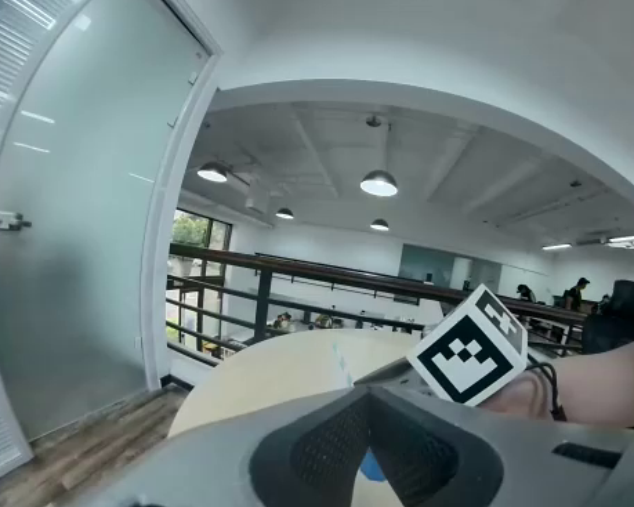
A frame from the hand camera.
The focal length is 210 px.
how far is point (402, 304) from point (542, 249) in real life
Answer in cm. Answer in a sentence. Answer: That's roughly 550 centimeters.
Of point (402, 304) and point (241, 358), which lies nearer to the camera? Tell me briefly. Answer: Point (241, 358), I think.
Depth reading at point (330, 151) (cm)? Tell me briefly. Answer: 455 centimeters from the camera.
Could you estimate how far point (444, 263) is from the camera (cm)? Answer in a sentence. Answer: The camera is 589 centimeters from point (444, 263).
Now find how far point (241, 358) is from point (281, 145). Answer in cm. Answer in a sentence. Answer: It's about 487 centimeters.
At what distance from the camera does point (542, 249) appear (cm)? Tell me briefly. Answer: Somewhere near 462 centimeters.
